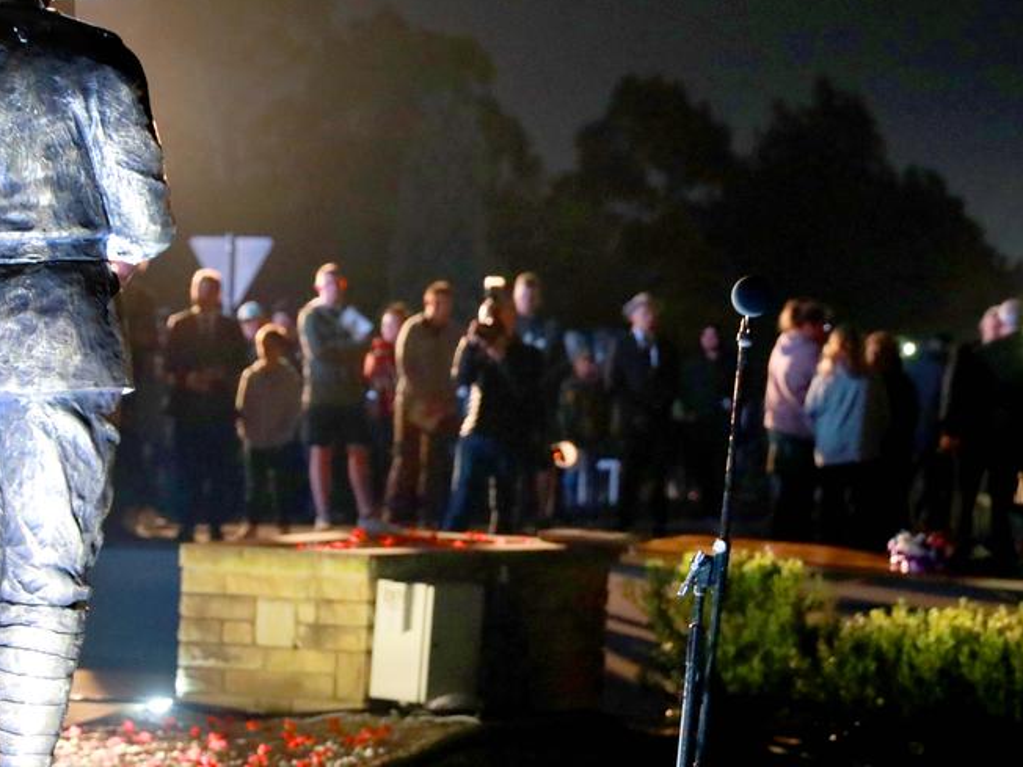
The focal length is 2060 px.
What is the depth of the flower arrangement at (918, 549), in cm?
995.3
